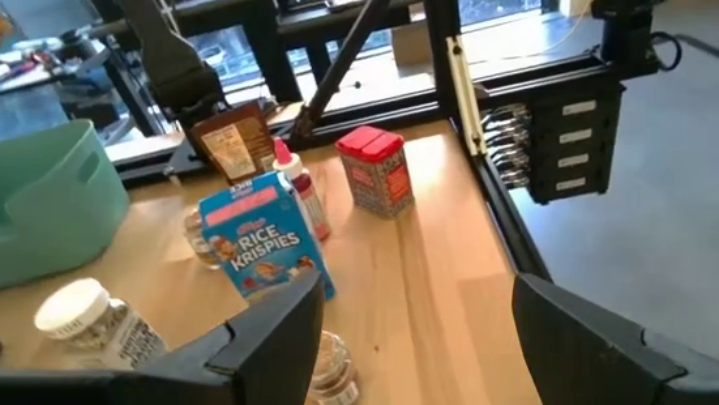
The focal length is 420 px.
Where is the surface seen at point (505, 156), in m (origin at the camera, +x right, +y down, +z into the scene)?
(0.230, -0.072, 0.656)

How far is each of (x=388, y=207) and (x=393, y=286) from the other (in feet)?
0.321

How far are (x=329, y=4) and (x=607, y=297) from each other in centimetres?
113.2

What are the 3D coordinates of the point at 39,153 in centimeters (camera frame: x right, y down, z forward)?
(-45.1, -6.9, 61.5)

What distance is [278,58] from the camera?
1046mm

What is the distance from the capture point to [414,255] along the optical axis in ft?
1.359

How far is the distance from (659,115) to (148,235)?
7.126ft

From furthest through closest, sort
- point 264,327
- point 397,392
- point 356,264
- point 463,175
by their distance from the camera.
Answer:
point 463,175 > point 356,264 > point 397,392 > point 264,327

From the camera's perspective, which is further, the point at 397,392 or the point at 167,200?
the point at 167,200

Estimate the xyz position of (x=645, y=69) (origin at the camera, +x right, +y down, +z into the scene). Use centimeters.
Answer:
(39.6, -18.3, 56.9)

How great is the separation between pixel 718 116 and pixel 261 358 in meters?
2.380

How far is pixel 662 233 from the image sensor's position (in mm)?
1360

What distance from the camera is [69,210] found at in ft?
1.615

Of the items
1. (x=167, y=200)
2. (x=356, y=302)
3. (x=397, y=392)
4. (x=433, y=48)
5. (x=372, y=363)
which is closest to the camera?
(x=397, y=392)

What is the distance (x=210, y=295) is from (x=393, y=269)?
0.191 meters

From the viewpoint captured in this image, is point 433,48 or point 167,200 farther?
point 167,200

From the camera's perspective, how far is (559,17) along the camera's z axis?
3145 mm

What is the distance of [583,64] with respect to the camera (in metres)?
0.621

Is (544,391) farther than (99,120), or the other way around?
(99,120)

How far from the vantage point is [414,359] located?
325 millimetres

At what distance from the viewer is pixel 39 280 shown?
531 mm

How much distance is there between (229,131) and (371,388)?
1.078 feet

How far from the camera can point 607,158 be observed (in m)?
0.632
